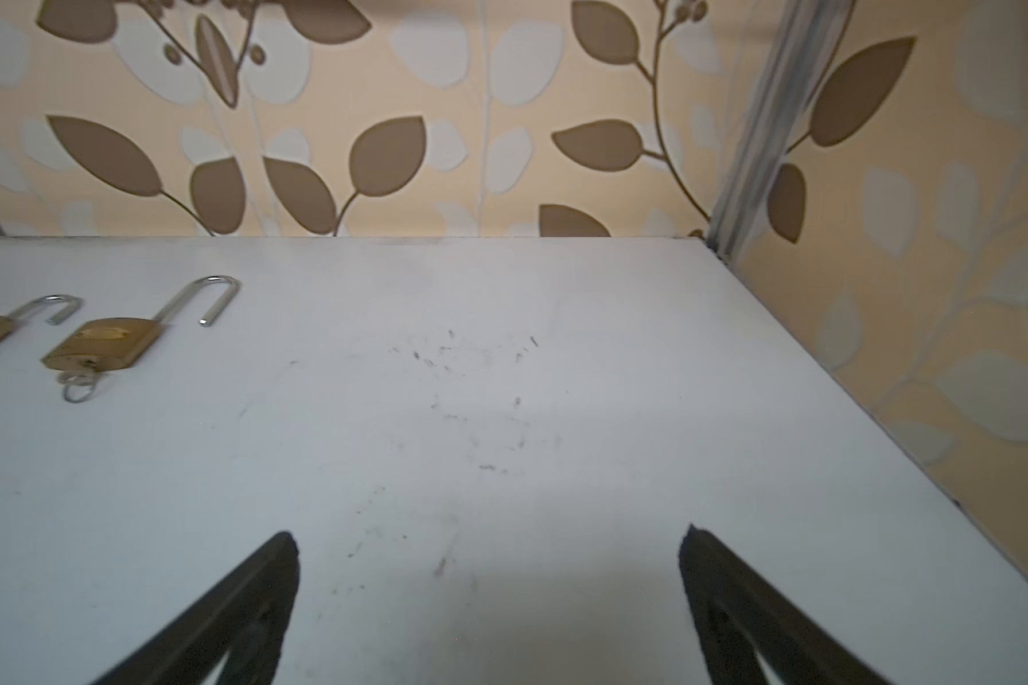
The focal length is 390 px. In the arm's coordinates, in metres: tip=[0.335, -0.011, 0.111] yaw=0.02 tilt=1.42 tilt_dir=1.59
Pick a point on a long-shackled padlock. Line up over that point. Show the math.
Long-shackled padlock: pixel (108, 342)
Spot straight below the gripper: below the picture
Error right in the picture ~ -0.291 m
Error up in the picture ~ 0.194 m
Picture right, in the arm's axes = (cos(yaw), sin(yaw)) = (cos(0.02), sin(0.02)) = (1.000, 0.020)
Picture up, in the arm's axes = (-sin(yaw), cos(yaw)) = (-0.020, 1.000)
Move = error right * picture right + error up * picture up = -0.291 * (1.000, 0.020) + 0.194 * (-0.020, 1.000) = (-0.295, 0.188) m
Goal = tip + move = (0.335, -0.011) + (-0.295, 0.188) = (0.040, 0.177) m
Length of the move = sqrt((-0.295)**2 + 0.188**2) = 0.350 m
Lined up before moving (within 0.02 m)? 0.350 >= 0.02, so no
